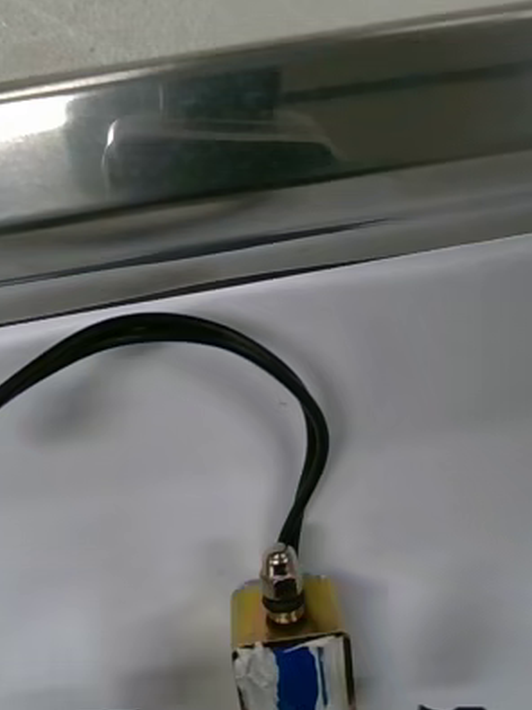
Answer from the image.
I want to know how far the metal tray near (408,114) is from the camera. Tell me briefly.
Relative to the camera, the metal tray near (408,114) sits at a depth of 0.065 m.

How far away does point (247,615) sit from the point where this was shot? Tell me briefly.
Looking through the camera, point (247,615) is about 0.098 m away.

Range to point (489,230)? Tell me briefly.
Point (489,230) sits 0.096 m from the camera.

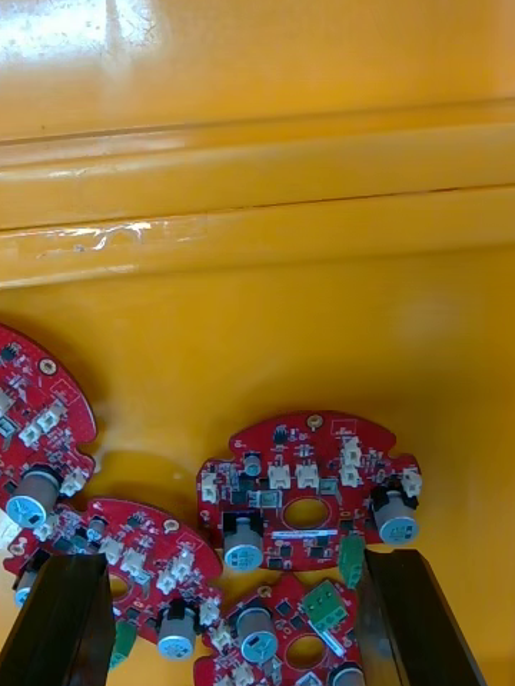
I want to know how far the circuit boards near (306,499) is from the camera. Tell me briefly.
Relative to the camera, the circuit boards near (306,499) sits at a depth of 0.247 m.

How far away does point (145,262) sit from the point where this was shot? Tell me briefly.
Looking through the camera, point (145,262) is about 0.143 m away.

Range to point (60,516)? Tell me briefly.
Point (60,516) sits 0.233 m from the camera.

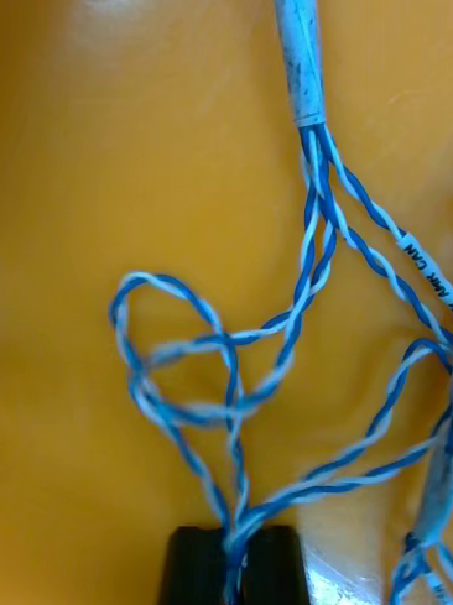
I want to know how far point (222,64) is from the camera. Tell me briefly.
Relative to the camera, point (222,64) sits at a depth of 0.074 m.

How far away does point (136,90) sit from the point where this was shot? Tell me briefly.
Looking through the camera, point (136,90) is about 0.076 m away.

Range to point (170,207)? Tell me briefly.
Point (170,207) sits 0.081 m from the camera.

